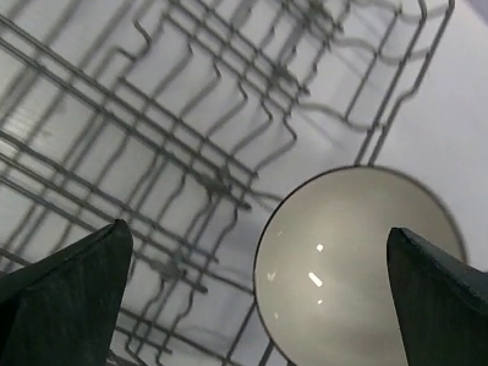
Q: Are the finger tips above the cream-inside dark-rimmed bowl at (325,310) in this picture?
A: yes
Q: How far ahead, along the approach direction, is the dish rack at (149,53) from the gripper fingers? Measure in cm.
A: 25.3
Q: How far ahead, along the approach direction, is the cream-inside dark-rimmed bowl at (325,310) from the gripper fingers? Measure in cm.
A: 3.5
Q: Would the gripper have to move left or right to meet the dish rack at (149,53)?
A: left
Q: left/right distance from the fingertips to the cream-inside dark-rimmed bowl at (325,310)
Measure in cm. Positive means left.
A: -3.3
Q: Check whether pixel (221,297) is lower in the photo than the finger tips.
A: yes
